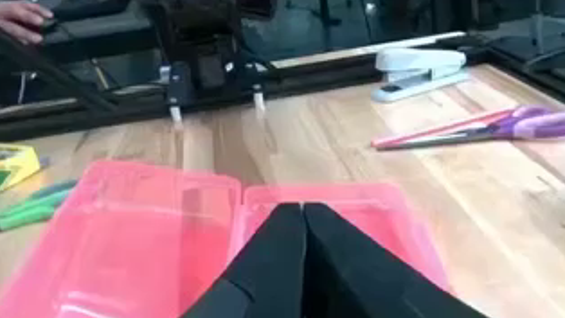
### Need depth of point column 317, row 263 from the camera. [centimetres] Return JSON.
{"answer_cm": 8.5}

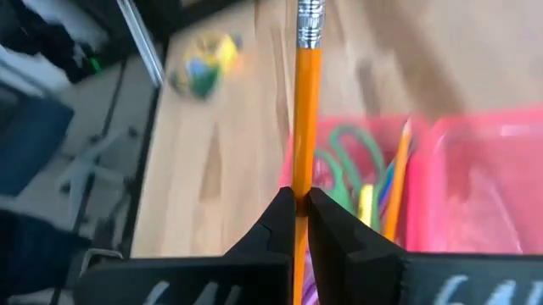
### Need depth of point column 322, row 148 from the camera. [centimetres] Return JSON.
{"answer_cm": 29.3}

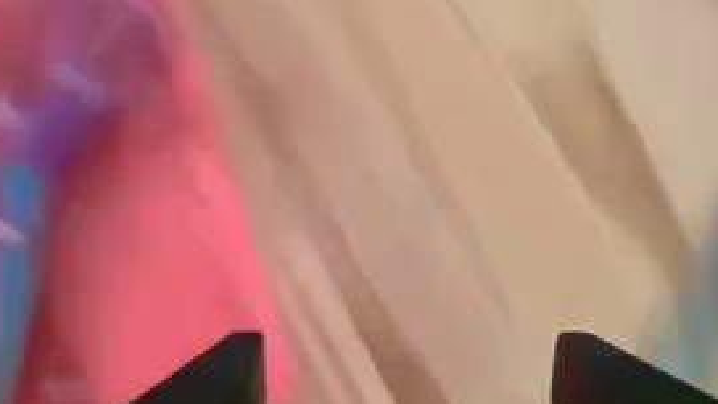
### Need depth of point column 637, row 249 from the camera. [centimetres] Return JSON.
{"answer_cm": 30.1}

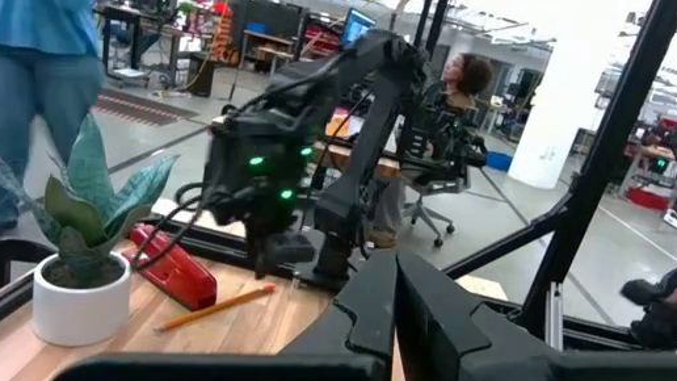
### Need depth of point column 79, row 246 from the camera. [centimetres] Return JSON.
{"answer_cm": 47.9}

